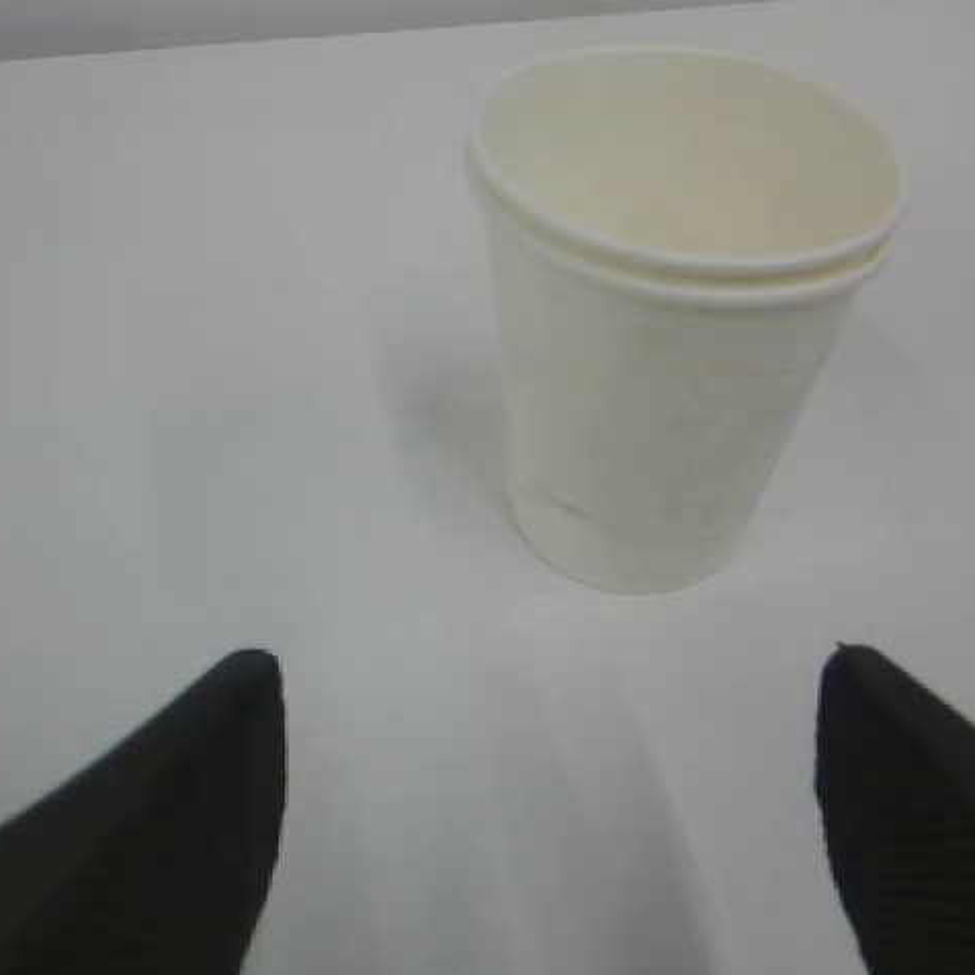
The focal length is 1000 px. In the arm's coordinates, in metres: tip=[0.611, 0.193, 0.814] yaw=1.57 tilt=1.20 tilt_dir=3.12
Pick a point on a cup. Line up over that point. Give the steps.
Cup: at (679, 308)
Where the gripper would land: (524, 938)
Offset right in the picture ≈ 0.016 m
Offset up in the picture ≈ 0.055 m
Picture right, in the arm's axes = (cos(yaw), sin(yaw)) = (cos(1.57), sin(1.57)) = (0.001, 1.000)
Picture up, in the arm's axes = (-sin(yaw), cos(yaw)) = (-1.000, 0.001)
Move = offset right · picture right + offset up · picture up = 0.016 · (0.001, 1.000) + 0.055 · (-1.000, 0.001) = (-0.055, 0.016) m
Goal = tip + move = (0.611, 0.193) + (-0.055, 0.016) = (0.556, 0.209) m
Distance to move = √((-0.055)² + 0.016²) = 0.057 m
Lined up already (within 0.02 m)? 0.057 ≥ 0.02, so no
